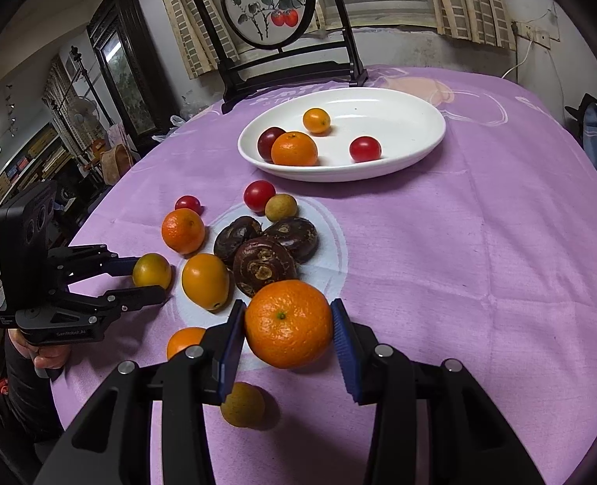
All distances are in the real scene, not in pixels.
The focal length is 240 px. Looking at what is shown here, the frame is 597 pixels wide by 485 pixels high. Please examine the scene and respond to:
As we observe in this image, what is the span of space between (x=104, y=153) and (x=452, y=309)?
2408mm

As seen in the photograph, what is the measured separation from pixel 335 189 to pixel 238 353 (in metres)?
0.172

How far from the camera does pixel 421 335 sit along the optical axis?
0.117 m

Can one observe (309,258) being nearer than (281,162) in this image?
Yes

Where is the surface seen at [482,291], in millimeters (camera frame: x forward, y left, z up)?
(118, -118, -31)

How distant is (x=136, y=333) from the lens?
0.168 m

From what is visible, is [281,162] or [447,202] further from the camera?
[281,162]

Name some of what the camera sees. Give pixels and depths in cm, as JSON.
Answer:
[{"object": "plate", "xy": [411, 162], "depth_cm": 18.6}]

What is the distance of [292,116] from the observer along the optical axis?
0.338 metres

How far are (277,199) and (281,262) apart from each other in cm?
7.1

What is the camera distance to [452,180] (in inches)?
7.31

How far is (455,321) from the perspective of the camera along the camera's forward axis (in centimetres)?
11.4

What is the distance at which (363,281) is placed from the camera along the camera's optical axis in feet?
0.503

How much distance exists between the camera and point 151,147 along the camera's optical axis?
1498 mm

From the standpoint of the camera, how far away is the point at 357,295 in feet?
0.483

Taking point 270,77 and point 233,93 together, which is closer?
point 270,77

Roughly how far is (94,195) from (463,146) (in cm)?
372.0

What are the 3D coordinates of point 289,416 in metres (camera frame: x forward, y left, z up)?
(0.107, 0.004, -0.096)
